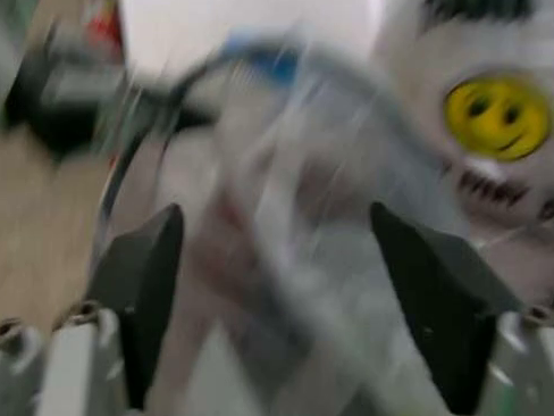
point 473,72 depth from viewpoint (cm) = 42
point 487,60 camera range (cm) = 41
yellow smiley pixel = 498,116
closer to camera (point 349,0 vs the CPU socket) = CPU socket not found
